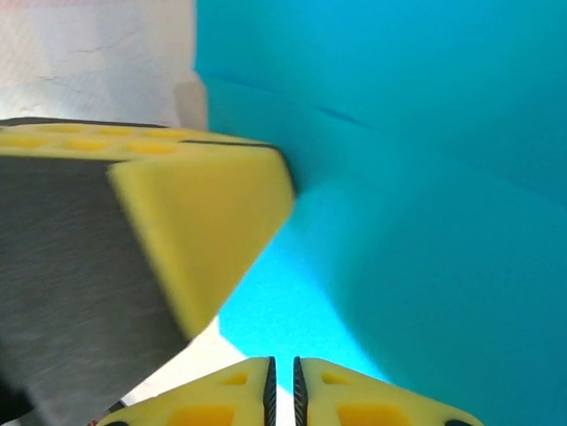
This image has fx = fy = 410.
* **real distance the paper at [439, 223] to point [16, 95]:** 8.5 inches
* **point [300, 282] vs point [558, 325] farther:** point [300, 282]
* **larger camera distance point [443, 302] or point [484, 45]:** point [443, 302]
